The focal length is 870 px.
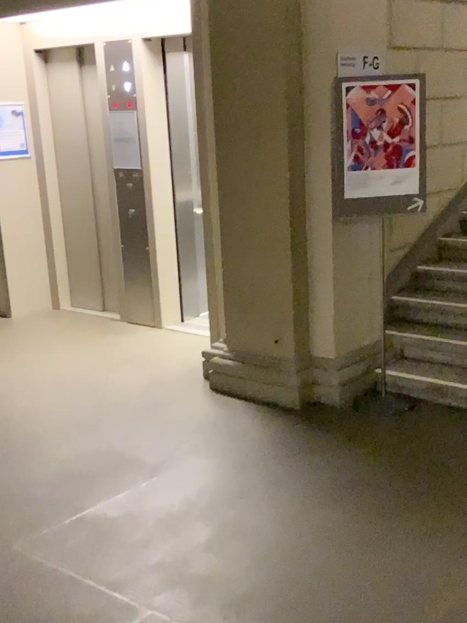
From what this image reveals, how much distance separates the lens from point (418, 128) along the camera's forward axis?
472 cm

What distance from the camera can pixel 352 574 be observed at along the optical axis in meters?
3.18

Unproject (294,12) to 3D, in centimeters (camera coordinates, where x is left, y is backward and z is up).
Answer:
(-32, -464, 158)

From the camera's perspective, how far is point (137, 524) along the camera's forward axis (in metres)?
3.67

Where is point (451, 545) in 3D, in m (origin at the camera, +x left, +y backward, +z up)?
(-0.84, -3.34, -0.91)

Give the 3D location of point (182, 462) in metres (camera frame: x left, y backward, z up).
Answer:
(0.25, -4.32, -0.75)

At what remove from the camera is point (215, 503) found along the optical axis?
3.84 meters

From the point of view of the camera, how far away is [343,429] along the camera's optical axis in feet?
15.2

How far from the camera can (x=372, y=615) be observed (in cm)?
291

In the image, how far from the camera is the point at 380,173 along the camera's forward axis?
4642 mm

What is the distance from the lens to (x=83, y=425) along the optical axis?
487cm

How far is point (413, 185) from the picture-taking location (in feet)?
15.6
